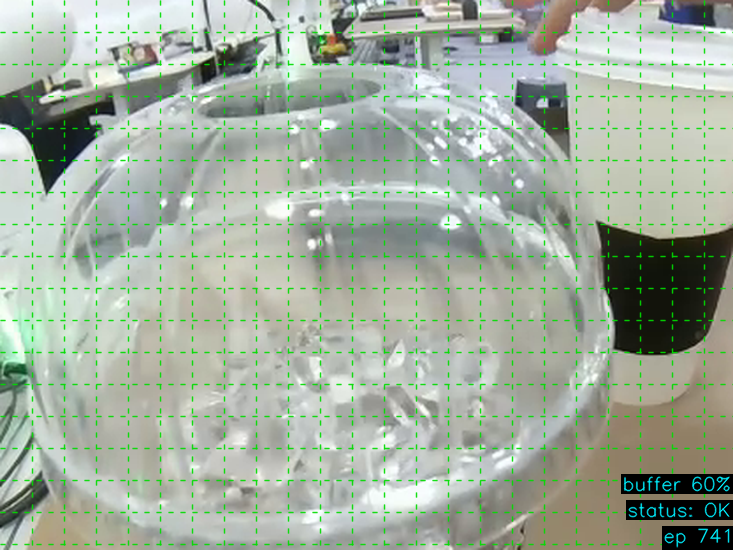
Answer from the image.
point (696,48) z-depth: 19.3 cm.
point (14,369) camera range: 58.7 cm.
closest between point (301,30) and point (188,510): Point (188,510).
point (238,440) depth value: 8.1 cm.
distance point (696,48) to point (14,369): 64.4 cm.
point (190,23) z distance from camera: 226.0 cm.
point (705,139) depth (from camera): 20.3 cm.
